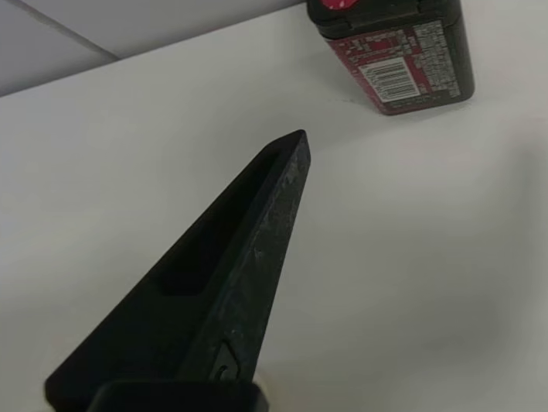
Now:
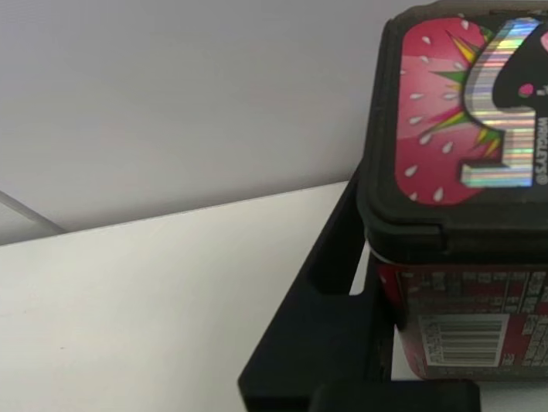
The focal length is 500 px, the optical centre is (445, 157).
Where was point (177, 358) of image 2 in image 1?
[223, 127]
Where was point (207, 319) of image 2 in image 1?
[236, 102]
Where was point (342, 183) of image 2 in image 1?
[307, 2]
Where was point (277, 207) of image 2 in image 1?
[265, 24]
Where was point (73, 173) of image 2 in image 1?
[120, 14]
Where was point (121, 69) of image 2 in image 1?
out of view
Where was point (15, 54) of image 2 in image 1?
out of view
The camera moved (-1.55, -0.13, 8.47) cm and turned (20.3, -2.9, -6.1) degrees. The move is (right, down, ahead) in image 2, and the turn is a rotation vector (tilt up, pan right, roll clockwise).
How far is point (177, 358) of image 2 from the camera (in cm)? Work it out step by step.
Match in image 1: (223, 127)
Lens distortion: small
With the camera's turn undone = (223, 127) rotated by (-20.3, 2.9, 6.1) degrees = (241, 284)
Disparity in y = 284 − 358 = -74 px
Pixels from centre = 284 − 157 = 127 px
Depth = (focal length × move down − pixels from centre × move ahead) ÷ disparity = (500 × (-0.13) − 127 × 8.47) ÷ (-74) = (-65 − 1075.69) ÷ (-74) = -1140.69 ÷ (-74) = 15.4 cm
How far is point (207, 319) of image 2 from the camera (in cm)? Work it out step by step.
Match in image 1: (236, 102)
Lens distortion: small
With the camera's turn undone = (236, 102) rotated by (-20.3, 2.9, 6.1) degrees = (260, 260)
Disparity in y = 260 − 319 = -59 px
Pixels from centre = 260 − 157 = 103 px
Depth = (focal length × move down − pixels from centre × move ahead) ÷ disparity = (500 × (-0.13) − 103 × 8.47) ÷ (-59) = (-65 − 872.41) ÷ (-59) = -937.41 ÷ (-59) = 15.9 cm
